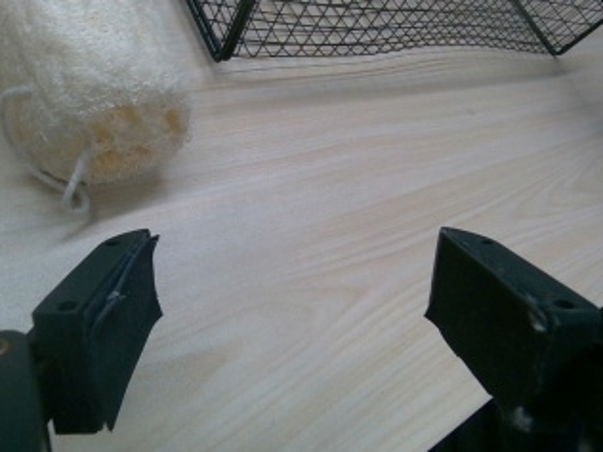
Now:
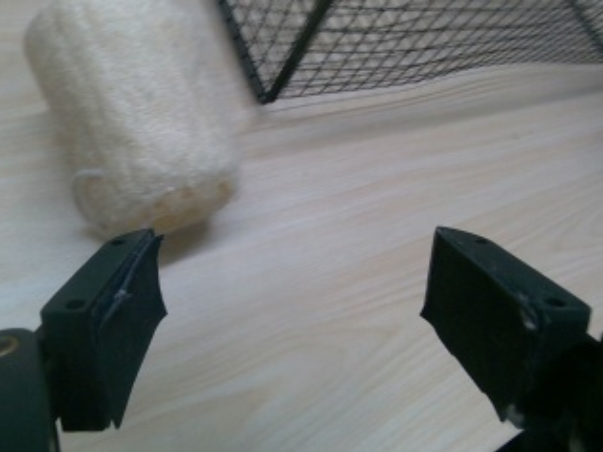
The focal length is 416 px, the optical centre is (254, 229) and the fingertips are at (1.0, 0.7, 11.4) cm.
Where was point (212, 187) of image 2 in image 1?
[160, 116]
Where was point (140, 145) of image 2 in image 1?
[74, 52]
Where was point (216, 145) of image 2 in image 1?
[162, 64]
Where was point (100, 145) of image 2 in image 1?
[28, 56]
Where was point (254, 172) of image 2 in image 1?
[211, 128]
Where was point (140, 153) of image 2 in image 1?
[74, 61]
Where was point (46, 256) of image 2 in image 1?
out of view
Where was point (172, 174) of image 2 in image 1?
[112, 86]
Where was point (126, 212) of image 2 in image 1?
[61, 134]
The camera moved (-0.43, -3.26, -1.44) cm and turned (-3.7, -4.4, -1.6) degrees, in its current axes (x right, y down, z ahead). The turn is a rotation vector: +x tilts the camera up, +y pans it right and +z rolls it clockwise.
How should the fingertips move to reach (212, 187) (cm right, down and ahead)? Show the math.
Match in image 1: (160, 116)
Lens distortion: small
Corrected for the turn = (160, 116) rotated by (3.7, 4.4, 1.6) degrees = (195, 86)
Shift in y = 86 - 187 = -101 px
Pixels from centre = 86 - 229 = -143 px
Depth = (focal length * move down - pixels from centre * move ahead) / shift = (416 * (-3.26) - (-143) * (-1.44)) / (-101) = (-1356.16 - 205.92) / (-101) = -1562.08 / (-101) = 15.5 cm
Right of the camera = (x - centre x) * depth / focal length = (212 - 254) * 15.5 / 416 = -1.6 cm
Down from the camera = (y - centre y) * depth / focal length = (187 - 229) * 15.5 / 416 = -1.6 cm
From the fingertips = (right, down, depth) - fingertips = (-1.6, -1.6, 15.5) - (1.0, 0.7, 11.4) = (-2.6, -2.3, 4.1) cm
If I closed now, would that point be between the fingertips? no
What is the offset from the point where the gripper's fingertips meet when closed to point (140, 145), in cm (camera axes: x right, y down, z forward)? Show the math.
Match in image 1: (74, 52)
Lens distortion: small
Corrected for the turn = (74, 52) rotated by (3.7, 4.4, 1.6) degrees = (111, 21)
Shift in y = 21 - 145 = -124 px
Pixels from centre = 21 - 229 = -208 px
Depth = (focal length * move down - pixels from centre * move ahead) / shift = (416 * (-3.26) - (-208) * (-1.44)) / (-124) = (-1356.16 - 299.52) / (-124) = -1655.68 / (-124) = 13.4 cm
Right of the camera = (x - centre x) * depth / focal length = (140 - 254) * 13.4 / 416 = -3.7 cm
Down from the camera = (y - centre y) * depth / focal length = (145 - 229) * 13.4 / 416 = -2.7 cm
From the fingertips = (right, down, depth) - fingertips = (-3.7, -2.7, 13.4) - (1.0, 0.7, 11.4) = (-4.7, -3.4, 2.0) cm
If I closed now, would that point be between the fingertips? no
